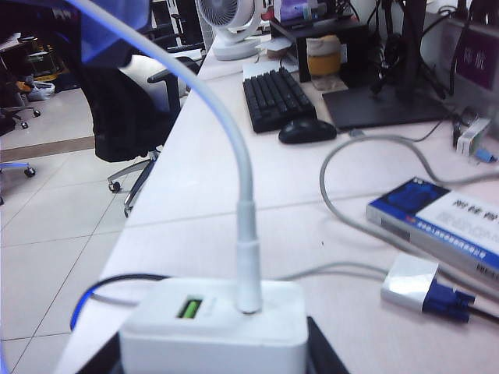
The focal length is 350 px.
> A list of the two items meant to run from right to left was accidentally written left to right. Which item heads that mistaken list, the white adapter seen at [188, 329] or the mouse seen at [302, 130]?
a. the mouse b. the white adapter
b.
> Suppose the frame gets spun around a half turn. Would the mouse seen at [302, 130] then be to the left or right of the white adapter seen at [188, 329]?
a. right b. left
b.
